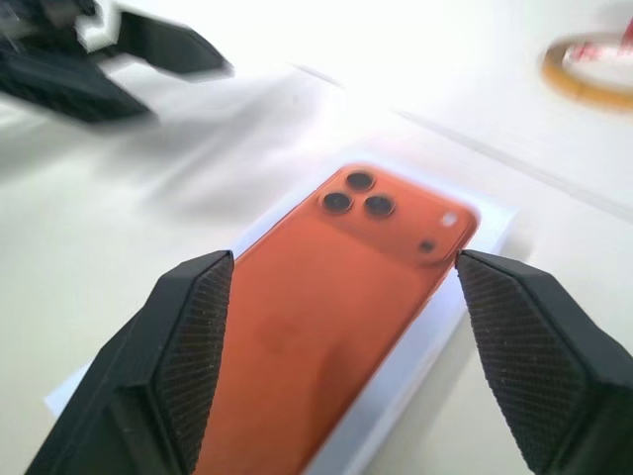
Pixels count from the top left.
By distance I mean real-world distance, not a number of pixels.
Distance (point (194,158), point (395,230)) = 16.1 cm
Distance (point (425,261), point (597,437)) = 11.8 cm
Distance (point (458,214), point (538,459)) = 13.9 cm
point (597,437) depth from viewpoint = 5.9 cm
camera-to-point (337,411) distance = 12.7 cm
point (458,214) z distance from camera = 19.4 cm
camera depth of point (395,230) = 18.9 cm
